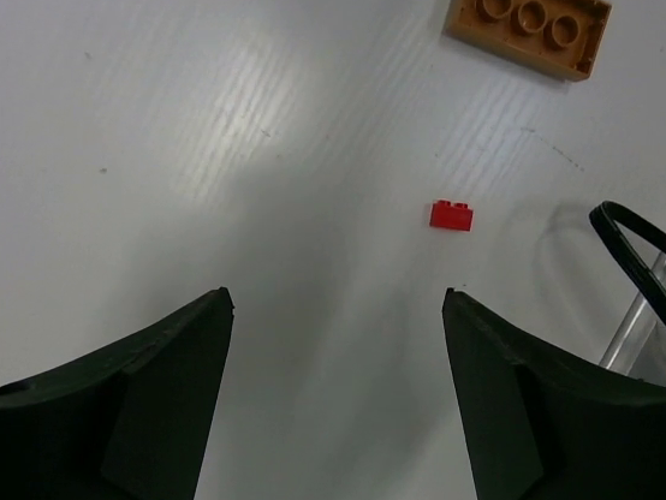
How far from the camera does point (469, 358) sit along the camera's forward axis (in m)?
0.117

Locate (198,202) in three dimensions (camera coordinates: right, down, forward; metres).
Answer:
(-0.052, -0.018, 0.185)

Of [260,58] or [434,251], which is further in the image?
[434,251]

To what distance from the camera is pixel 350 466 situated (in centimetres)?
21.1

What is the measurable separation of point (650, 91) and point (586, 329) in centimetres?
11.4

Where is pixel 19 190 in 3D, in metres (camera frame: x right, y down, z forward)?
(-0.113, -0.022, 0.175)

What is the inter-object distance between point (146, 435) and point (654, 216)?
0.232 metres

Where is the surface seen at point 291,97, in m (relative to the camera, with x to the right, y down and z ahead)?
(-0.016, -0.059, 0.184)

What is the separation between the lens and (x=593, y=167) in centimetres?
20.7

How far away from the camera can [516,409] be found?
83mm

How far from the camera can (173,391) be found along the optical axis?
105 millimetres

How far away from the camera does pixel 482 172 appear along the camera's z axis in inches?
7.86

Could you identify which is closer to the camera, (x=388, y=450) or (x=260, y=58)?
(x=260, y=58)

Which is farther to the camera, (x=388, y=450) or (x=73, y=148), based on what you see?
(x=388, y=450)

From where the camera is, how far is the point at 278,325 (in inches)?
7.74

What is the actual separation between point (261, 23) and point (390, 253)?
0.103m

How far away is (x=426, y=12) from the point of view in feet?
0.610

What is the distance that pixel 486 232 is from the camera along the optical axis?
0.204 m

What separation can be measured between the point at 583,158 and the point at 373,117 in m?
0.099

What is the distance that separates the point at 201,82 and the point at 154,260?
7.0cm

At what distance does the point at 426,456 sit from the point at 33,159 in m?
0.203
